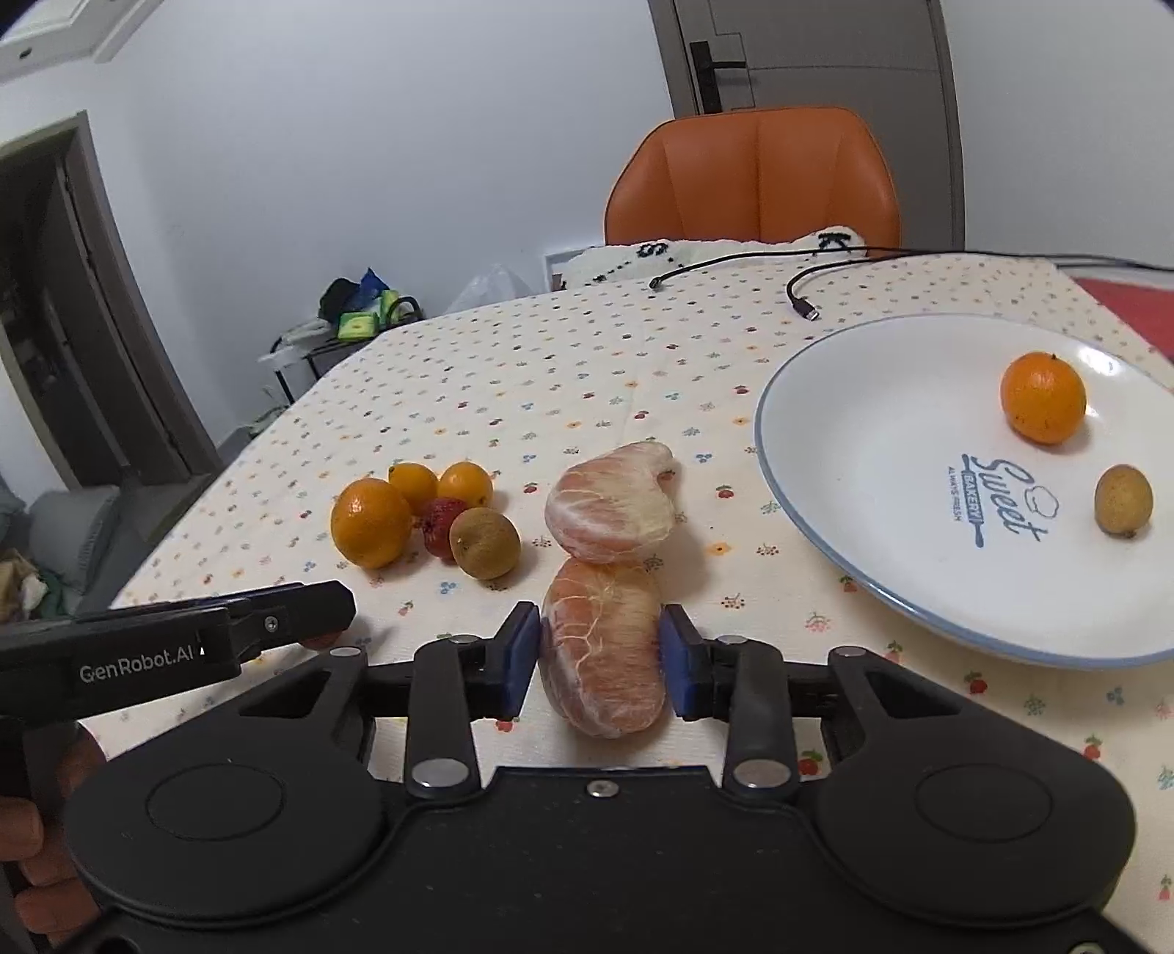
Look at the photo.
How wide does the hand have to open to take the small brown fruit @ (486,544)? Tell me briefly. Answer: Somewhere near 2.5 cm.
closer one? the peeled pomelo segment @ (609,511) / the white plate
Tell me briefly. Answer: The peeled pomelo segment.
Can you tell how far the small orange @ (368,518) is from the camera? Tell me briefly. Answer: Looks like 21.1 cm.
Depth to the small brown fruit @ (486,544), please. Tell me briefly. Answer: It's 19.6 cm away.
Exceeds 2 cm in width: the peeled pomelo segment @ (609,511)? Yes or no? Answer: yes
